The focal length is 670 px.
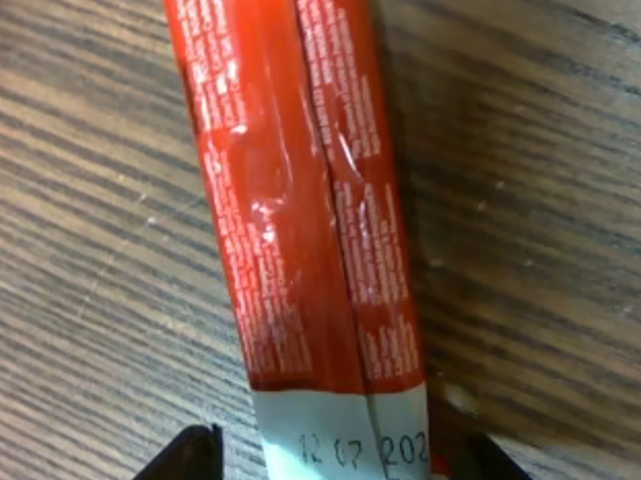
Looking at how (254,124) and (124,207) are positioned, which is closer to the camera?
(254,124)

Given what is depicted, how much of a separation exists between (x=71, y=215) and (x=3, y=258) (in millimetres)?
17

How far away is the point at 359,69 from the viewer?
9.1 centimetres

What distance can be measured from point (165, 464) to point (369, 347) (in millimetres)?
32

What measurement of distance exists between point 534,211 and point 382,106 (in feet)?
0.09

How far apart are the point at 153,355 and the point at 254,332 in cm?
2.7

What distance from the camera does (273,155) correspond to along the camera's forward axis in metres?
0.09

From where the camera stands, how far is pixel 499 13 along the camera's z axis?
0.297ft

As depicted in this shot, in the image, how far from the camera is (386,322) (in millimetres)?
96

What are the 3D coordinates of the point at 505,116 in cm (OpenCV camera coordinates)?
(2.6, -1.8, 9.4)

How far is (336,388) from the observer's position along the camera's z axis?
98 millimetres

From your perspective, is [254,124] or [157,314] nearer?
[254,124]

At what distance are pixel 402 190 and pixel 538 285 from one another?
0.96 inches

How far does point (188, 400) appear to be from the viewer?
11.9cm

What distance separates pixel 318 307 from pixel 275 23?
1.57 inches

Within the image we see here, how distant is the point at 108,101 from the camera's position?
109 millimetres

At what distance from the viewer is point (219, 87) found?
0.306 feet

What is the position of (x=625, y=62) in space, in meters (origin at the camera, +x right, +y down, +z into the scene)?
(0.041, -0.024, 0.088)

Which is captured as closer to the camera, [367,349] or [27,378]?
[367,349]

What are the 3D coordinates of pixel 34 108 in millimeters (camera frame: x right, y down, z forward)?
(-48, -22, 113)

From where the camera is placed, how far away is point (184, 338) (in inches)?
4.58
